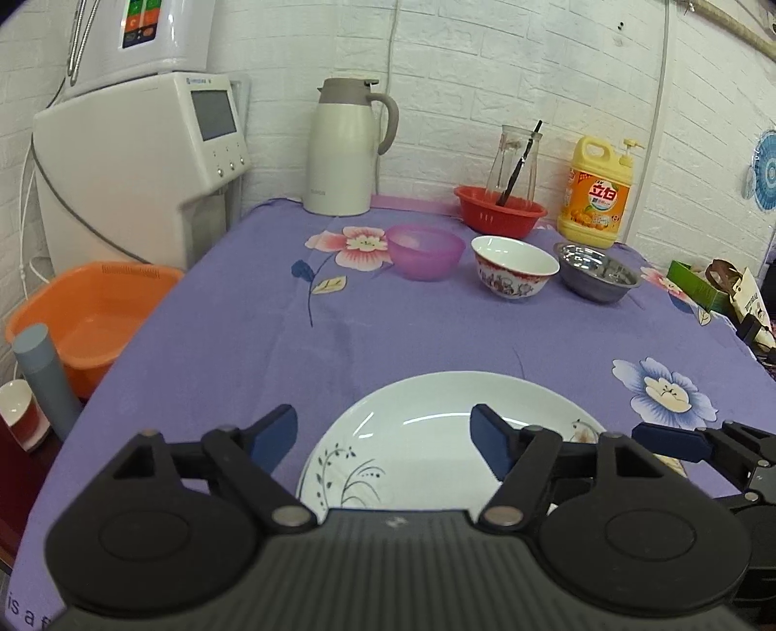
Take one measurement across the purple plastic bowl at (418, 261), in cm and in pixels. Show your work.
True span ~ 8.7 cm
Edges: (387, 249), (460, 256)
Span in pixels = sqrt((460 - 387)**2 + (256 - 249)**2) = 73 px
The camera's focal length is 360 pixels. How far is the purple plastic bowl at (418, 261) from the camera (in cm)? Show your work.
Distance from the camera = focal length * true span / span in pixels = 360 * 8.7 / 73 = 42.9 cm
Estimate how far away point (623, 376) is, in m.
0.32
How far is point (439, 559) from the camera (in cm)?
4.9
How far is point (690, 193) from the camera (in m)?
0.75
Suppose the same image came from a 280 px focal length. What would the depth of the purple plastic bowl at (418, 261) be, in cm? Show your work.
Distance from the camera = focal length * true span / span in pixels = 280 * 8.7 / 73 = 33.4 cm
